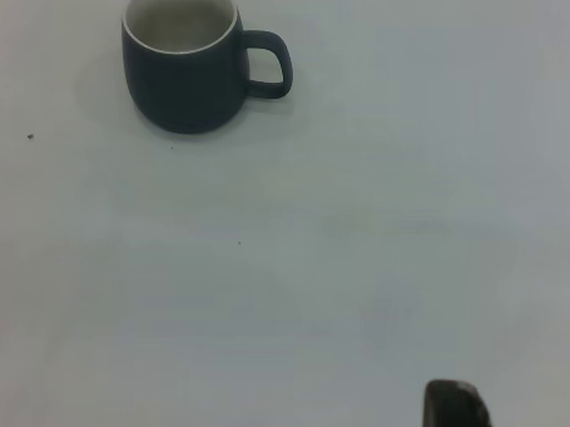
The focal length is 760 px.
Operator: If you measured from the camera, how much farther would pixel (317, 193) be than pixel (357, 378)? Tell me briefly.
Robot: Pixel (317, 193) is 7.4cm farther back.
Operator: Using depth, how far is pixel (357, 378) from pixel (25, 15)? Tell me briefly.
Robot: They're about 40.7cm apart.
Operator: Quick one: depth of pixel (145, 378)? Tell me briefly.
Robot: Looks like 47.9cm.
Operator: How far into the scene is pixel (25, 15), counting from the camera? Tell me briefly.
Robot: It's roughly 64.1cm from the lens.
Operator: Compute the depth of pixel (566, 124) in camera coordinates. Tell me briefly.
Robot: Somewhere near 59.6cm.
